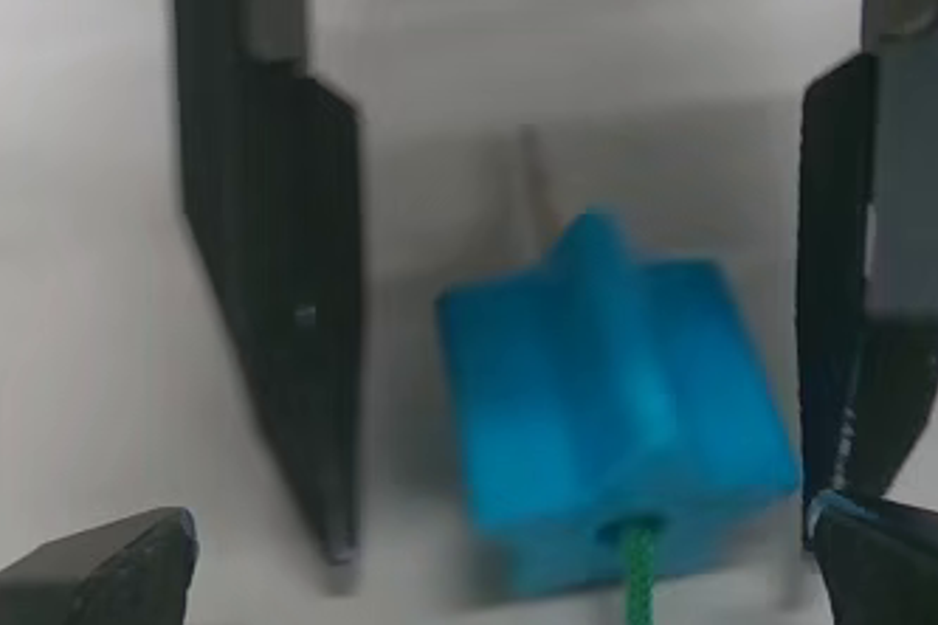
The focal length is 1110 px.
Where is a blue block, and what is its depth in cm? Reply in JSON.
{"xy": [609, 389], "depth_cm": 10.4}
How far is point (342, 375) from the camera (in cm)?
11.6
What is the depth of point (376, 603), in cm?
12.3
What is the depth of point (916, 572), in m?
0.077
